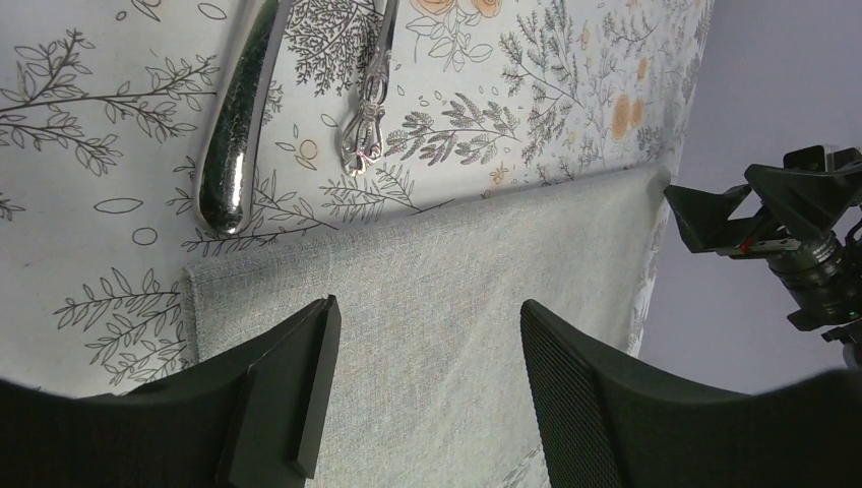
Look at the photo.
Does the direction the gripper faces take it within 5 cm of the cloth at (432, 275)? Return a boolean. False
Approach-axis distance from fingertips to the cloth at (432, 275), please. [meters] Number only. 0.06
